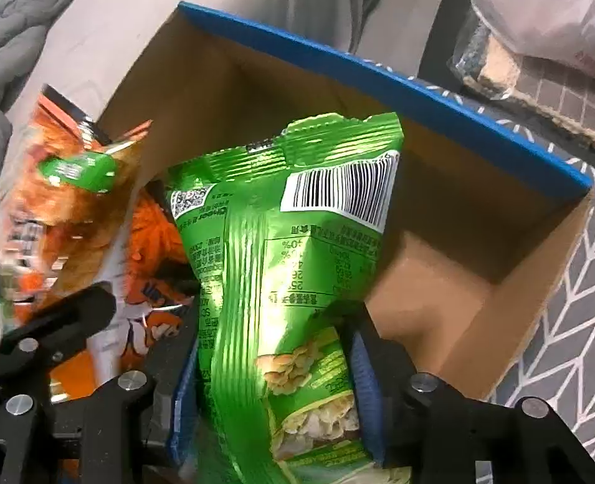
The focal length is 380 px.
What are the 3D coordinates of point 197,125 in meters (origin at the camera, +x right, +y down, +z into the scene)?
(-0.068, -0.080, 0.249)

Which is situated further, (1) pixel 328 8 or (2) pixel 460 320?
(1) pixel 328 8

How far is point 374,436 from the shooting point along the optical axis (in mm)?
73

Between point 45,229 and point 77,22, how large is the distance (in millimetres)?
1071

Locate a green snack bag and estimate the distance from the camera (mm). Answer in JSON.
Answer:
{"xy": [286, 284], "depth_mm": 91}

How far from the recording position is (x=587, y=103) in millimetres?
349

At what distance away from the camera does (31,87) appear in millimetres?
854

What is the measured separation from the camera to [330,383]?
0.088 metres

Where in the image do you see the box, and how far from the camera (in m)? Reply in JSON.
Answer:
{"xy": [480, 247], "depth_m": 0.212}

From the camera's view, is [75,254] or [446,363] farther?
[446,363]

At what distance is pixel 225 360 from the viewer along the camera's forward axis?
0.087 metres

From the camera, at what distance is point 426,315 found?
0.219 metres

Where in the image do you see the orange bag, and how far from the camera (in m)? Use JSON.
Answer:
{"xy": [62, 209], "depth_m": 0.109}

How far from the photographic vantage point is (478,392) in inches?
4.51

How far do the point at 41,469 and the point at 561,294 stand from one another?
0.836 ft

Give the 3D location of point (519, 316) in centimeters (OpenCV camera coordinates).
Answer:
(8.1, 2.8, 12.2)

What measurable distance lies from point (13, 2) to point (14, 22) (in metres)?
0.071

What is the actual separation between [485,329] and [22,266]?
19.6cm

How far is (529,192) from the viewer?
13.6 cm

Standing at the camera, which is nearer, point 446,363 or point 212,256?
point 212,256
